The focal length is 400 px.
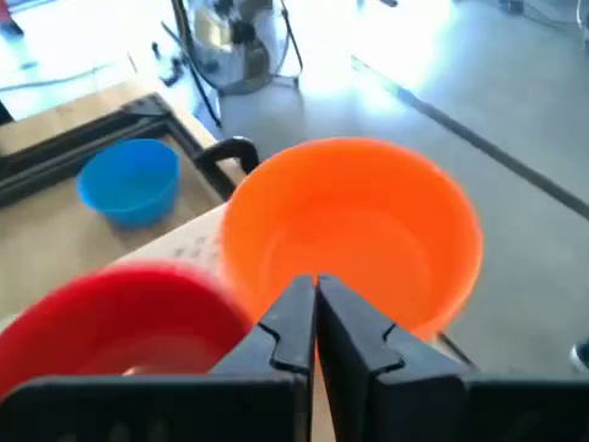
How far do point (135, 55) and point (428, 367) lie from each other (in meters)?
2.717

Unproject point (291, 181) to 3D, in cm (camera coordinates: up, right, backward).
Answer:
(2.1, -0.2, -21.4)

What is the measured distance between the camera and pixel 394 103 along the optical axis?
191.6 centimetres

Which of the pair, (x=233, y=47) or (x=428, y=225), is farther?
(x=233, y=47)

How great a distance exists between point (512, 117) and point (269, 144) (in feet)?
3.569

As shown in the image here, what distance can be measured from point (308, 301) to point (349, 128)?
181.3cm

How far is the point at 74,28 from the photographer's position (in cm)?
262.1

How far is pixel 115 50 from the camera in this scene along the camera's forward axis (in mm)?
2414

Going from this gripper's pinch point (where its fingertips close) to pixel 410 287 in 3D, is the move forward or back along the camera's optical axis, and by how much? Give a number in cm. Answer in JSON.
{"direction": "forward", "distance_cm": 8.1}

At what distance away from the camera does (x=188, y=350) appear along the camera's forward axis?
0.189 meters

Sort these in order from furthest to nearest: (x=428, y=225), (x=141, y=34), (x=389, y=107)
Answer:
(x=141, y=34), (x=389, y=107), (x=428, y=225)

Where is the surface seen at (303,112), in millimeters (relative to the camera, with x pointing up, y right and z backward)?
(523, 42, -1927)

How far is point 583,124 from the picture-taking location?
173.9 centimetres

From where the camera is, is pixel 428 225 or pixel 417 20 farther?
pixel 417 20

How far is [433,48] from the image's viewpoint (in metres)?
2.188

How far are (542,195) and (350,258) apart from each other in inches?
62.39

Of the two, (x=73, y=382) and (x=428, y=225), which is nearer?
(x=73, y=382)

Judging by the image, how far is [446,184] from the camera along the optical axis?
0.191 m

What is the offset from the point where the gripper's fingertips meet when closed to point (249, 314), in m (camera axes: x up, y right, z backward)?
(-0.018, -0.024, -0.048)

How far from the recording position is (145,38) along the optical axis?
8.140ft

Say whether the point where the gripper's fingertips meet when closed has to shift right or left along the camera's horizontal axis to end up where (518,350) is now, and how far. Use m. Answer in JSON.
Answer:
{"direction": "right", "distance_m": 0.636}

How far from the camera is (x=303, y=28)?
7.925ft

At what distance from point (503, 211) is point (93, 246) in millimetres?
1432

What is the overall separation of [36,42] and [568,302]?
10.415 feet

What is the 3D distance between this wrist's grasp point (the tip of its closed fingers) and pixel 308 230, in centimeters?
10.7

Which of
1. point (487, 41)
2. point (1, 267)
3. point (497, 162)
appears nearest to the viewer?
point (1, 267)

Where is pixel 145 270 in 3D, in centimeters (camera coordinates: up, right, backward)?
(-2.2, -6.6, -17.3)
